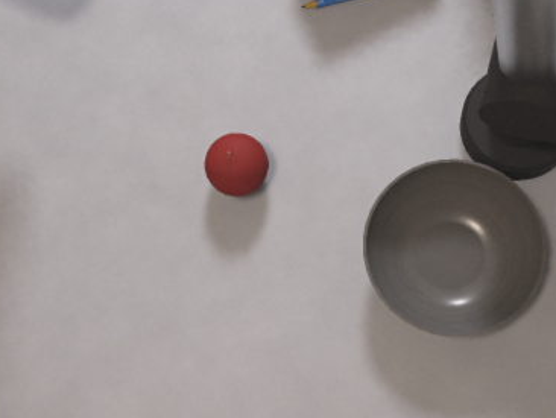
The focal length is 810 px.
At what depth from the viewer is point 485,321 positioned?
0.733 metres

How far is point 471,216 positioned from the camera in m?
0.784

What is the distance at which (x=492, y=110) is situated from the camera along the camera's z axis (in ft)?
2.155

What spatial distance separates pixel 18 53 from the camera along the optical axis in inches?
35.52

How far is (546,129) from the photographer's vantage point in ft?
2.181

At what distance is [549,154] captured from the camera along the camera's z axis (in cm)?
75.8

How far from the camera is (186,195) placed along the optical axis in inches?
32.88

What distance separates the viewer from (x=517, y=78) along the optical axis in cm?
62.3

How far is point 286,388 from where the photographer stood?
0.774 m
